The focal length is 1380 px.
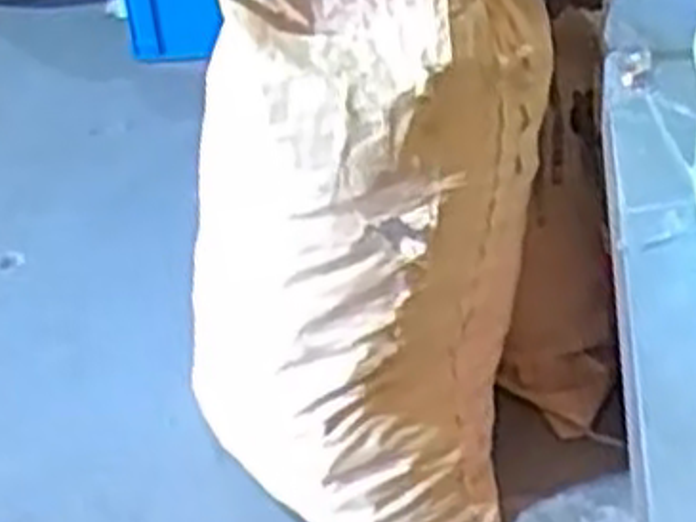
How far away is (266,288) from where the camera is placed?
4.564ft

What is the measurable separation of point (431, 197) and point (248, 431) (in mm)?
397

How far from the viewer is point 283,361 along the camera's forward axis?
134.4 cm

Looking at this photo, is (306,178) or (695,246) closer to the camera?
(695,246)

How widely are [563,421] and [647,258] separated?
108.4cm

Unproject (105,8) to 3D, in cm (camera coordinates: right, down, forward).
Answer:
(-41.5, -43.4, 235.6)

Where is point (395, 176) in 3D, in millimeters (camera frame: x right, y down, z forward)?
(43, -76, 1228)

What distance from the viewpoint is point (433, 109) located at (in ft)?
3.976

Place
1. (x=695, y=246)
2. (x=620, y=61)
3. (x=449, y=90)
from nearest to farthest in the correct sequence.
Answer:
(x=695, y=246), (x=620, y=61), (x=449, y=90)

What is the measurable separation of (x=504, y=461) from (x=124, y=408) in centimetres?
49.4

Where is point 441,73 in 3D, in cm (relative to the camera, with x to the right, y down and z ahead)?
(8.4, -16.8, 122.7)

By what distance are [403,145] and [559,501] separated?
0.513m

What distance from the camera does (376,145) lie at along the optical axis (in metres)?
1.217

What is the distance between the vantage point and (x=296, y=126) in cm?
121.1

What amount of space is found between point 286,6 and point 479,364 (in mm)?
400

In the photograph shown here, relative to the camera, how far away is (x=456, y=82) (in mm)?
1242

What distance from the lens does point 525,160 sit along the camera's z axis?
132.7 centimetres

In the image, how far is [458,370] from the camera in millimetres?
1348

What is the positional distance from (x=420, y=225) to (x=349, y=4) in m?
0.209

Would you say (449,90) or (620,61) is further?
(449,90)

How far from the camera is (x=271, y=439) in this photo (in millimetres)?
1403

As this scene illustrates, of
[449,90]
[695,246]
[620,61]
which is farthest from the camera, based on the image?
[449,90]
